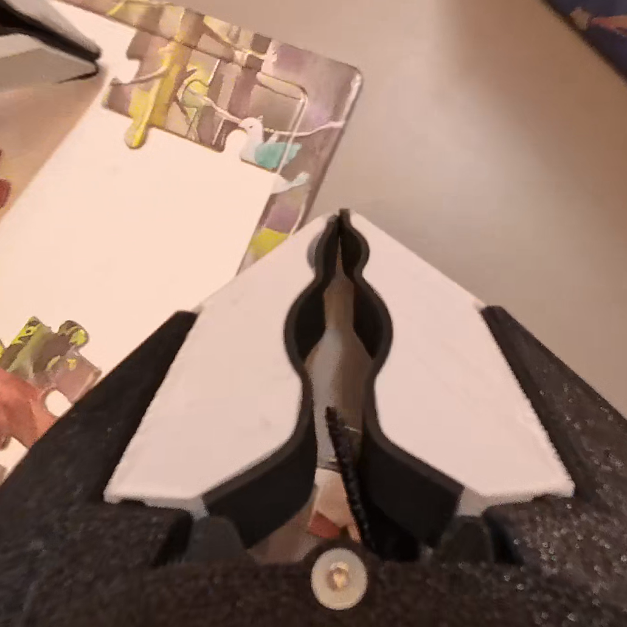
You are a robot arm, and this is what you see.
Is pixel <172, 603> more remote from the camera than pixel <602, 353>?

No.

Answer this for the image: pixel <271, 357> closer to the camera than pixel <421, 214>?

Yes.

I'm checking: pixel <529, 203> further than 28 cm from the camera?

No.

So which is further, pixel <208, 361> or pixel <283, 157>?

Pixel <283, 157>.

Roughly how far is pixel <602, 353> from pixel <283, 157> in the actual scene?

12.0 cm.

